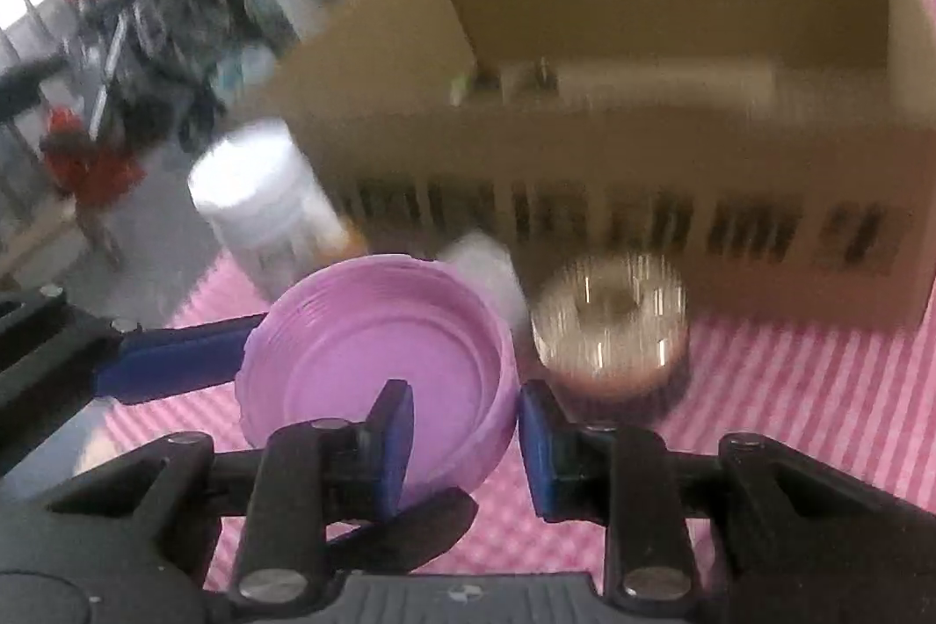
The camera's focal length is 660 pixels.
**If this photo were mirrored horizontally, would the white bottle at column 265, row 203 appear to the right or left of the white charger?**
right

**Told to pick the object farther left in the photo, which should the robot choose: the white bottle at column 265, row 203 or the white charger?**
the white bottle

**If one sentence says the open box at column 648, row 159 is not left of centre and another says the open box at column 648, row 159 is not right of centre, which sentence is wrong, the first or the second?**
the second

